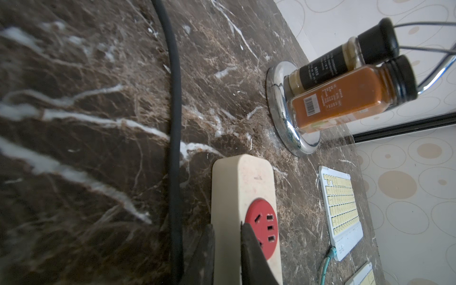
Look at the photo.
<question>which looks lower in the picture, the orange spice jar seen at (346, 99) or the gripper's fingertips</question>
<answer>the gripper's fingertips</answer>
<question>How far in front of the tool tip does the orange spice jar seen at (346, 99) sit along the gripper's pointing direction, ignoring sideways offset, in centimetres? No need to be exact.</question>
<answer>11</answer>
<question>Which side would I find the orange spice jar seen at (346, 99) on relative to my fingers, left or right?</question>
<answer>right</answer>
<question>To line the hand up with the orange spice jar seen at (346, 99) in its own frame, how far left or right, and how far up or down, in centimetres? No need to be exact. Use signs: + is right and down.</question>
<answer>(13, -5)</answer>
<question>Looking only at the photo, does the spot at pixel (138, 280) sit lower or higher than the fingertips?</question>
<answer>lower</answer>
